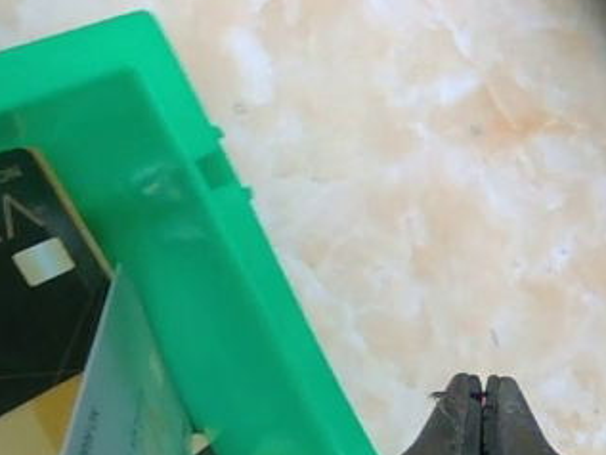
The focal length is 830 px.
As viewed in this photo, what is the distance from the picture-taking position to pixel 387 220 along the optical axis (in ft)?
0.982

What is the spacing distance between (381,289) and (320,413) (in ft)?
0.366

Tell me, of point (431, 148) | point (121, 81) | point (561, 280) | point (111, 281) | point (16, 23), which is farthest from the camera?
point (561, 280)

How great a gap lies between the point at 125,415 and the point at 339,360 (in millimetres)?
110

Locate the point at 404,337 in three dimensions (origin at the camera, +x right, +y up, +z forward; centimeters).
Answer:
(3.7, -3.9, 29.5)

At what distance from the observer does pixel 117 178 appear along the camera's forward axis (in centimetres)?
20.4

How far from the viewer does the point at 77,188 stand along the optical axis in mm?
221

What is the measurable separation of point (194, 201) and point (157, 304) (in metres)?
0.046

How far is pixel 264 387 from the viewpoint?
0.196m

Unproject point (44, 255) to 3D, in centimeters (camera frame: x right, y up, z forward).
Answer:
(-5.9, -0.7, 21.2)

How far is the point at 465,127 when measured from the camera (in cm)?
32.5

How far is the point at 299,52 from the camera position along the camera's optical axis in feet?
0.960

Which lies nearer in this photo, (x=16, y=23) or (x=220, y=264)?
(x=220, y=264)

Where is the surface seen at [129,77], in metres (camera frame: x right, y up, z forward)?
(-0.033, 0.030, 0.180)

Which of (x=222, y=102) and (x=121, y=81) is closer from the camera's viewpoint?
(x=121, y=81)

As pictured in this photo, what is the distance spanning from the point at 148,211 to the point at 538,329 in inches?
7.37

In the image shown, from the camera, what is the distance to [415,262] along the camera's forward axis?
30.3 centimetres

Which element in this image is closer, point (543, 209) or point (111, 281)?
point (111, 281)

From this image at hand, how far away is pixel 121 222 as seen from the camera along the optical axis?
214 mm

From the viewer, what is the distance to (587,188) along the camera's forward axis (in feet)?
1.167

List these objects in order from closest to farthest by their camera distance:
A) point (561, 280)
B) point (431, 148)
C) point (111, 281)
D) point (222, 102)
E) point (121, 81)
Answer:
point (121, 81)
point (111, 281)
point (222, 102)
point (431, 148)
point (561, 280)

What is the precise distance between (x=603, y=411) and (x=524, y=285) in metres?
0.071

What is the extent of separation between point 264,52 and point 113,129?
10.3 cm
